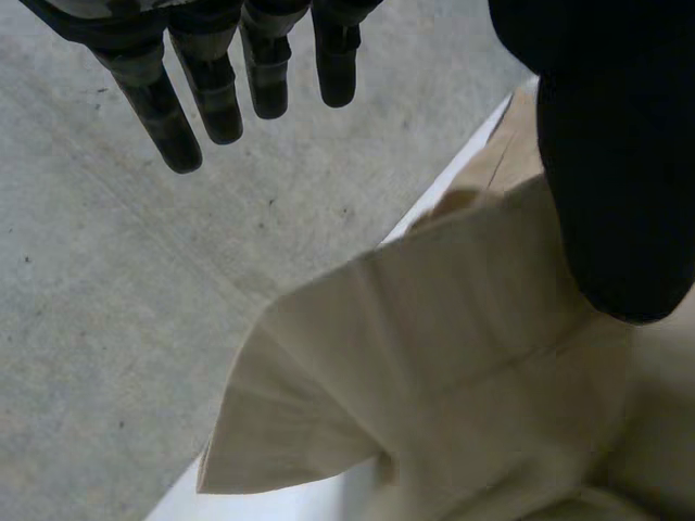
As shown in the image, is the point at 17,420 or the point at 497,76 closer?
the point at 17,420

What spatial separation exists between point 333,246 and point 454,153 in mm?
297

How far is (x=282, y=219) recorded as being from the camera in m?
0.631

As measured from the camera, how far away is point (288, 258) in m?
0.628

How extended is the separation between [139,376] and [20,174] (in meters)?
0.285

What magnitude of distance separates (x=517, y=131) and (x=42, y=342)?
22.05 inches

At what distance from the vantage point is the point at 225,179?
1.988 feet

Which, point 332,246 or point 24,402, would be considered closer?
point 24,402

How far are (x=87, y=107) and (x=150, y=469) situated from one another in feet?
1.539

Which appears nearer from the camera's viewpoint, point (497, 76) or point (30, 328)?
point (30, 328)

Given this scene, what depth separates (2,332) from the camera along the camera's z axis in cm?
48.7

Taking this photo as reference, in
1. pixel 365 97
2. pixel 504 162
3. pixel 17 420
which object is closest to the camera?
pixel 504 162

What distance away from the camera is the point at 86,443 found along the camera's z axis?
504mm

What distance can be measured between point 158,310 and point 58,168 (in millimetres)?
216

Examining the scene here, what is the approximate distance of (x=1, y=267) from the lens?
494mm

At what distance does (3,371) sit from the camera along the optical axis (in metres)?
0.483

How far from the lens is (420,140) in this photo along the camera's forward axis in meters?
0.744

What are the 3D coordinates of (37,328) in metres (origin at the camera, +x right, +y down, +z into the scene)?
(-0.368, 0.076, 0.500)

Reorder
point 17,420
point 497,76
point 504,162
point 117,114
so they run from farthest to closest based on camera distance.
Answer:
point 497,76 > point 117,114 > point 17,420 > point 504,162

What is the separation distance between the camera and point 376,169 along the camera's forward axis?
703 millimetres

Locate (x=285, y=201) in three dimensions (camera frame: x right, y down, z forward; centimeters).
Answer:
(-9.5, -9.4, 63.6)

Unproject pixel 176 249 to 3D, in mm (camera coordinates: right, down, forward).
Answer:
(-231, -20, 570)

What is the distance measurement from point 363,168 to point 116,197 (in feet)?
1.186
